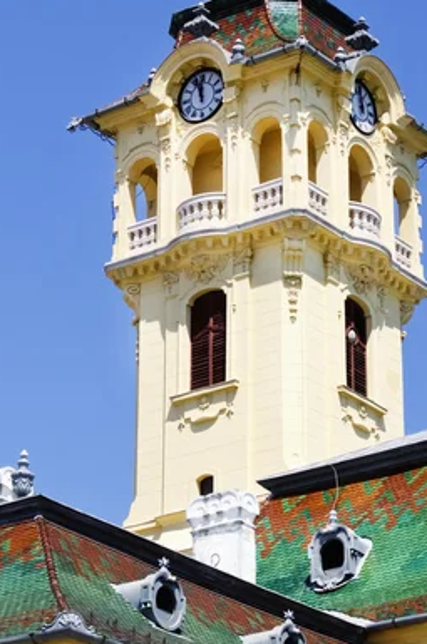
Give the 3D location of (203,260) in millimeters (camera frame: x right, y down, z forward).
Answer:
(-300, -1852, 64928)

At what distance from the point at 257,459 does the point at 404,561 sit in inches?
649

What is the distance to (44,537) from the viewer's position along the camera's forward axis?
35741mm

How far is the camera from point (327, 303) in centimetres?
6415

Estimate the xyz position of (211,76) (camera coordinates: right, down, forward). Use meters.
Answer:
(-0.05, -7.62, 67.16)

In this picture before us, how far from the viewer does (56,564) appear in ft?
115

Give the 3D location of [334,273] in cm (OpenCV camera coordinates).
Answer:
(359, -145, 6464)

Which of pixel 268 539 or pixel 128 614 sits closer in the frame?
pixel 128 614

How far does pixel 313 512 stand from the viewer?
4913 cm

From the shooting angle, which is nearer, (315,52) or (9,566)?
(9,566)

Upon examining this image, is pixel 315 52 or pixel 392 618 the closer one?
pixel 392 618

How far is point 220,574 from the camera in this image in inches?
1569

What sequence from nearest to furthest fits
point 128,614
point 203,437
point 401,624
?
point 128,614 < point 401,624 < point 203,437

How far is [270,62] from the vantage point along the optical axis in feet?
215

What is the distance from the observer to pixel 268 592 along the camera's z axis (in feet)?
135

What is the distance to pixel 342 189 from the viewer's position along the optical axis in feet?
216

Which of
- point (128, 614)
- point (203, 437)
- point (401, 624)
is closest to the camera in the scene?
point (128, 614)

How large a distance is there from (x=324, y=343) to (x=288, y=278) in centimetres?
220

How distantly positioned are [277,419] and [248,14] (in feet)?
46.9

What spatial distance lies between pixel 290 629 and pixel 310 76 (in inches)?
1211

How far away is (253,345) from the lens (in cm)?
6332

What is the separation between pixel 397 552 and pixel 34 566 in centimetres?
1306

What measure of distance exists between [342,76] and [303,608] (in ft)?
92.2
